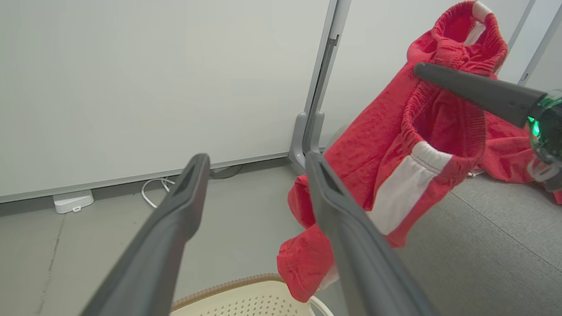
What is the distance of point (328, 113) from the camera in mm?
959

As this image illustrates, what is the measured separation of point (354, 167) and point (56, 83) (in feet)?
2.113

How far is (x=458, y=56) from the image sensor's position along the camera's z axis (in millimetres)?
186

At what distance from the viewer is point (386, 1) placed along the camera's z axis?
78.9cm

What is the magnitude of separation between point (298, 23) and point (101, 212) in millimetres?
774

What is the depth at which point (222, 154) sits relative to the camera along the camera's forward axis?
829mm

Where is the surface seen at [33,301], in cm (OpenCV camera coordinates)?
(-50.3, 29.5, 47.8)

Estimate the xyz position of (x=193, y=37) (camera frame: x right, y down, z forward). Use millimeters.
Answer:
(-214, -293, 589)

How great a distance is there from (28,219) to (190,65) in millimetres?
598

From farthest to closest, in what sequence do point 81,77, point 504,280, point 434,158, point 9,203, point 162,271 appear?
point 9,203
point 81,77
point 504,280
point 434,158
point 162,271

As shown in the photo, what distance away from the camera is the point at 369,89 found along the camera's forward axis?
98.2 centimetres

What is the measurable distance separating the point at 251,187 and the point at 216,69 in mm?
414

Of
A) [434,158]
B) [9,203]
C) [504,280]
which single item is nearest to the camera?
[434,158]

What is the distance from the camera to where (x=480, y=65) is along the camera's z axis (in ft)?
0.610

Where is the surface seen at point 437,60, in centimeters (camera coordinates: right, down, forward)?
(11.8, -7.4, 19.3)

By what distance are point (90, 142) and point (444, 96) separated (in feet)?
2.408

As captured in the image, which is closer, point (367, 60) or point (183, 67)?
point (183, 67)

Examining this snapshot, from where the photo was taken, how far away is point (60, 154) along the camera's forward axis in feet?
1.927

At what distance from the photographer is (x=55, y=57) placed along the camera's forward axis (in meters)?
0.479

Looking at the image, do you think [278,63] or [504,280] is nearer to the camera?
[504,280]

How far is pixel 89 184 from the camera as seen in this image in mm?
664

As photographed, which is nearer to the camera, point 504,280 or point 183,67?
point 504,280

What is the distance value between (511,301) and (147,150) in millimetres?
797
